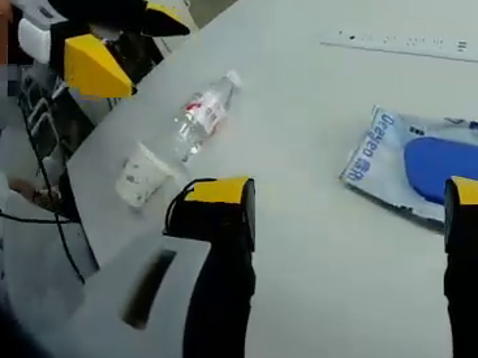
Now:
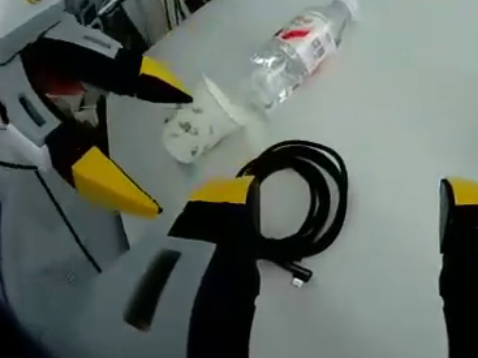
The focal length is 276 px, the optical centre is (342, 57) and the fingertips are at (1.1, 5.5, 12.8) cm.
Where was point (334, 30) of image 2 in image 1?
[222, 99]
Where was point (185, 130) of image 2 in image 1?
[131, 181]
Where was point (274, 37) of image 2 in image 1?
[182, 107]
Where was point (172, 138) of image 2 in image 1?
[123, 187]
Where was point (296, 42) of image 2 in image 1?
[195, 111]
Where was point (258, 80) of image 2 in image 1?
[175, 141]
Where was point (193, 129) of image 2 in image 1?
[136, 180]
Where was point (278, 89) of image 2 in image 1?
[189, 147]
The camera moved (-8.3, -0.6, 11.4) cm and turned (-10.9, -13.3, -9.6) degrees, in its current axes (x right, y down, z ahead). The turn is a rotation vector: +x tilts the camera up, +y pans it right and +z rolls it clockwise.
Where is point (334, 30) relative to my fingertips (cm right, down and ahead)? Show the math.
Match in image 1: (222, 99)
Lens distortion: too large to triangulate
Depth by eye: about 31.6 cm
Right of the camera = (x - centre x) * depth / focal length = (334 - 342) * 31.6 / 276 = -0.9 cm
Down from the camera = (y - centre y) * depth / focal length = (30 - 57) * 31.6 / 276 = -3.1 cm
Offset = (right, down, depth) - fingertips = (-0.9, -3.1, 31.6) - (1.1, 5.5, 12.8) = (-2.0, -8.6, 18.8) cm
Between the fingers? no
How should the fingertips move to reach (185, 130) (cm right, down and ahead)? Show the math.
Match in image 1: (131, 181)
Lens distortion: too large to triangulate
Depth by eye: about 23.2 cm
Right of the camera: about -15.5 cm
Down from the camera: about 7.2 cm
Offset = (right, down, depth) - fingertips = (-15.5, 7.2, 23.2) - (1.1, 5.5, 12.8) = (-16.6, 1.7, 10.4) cm
Between the fingers? no
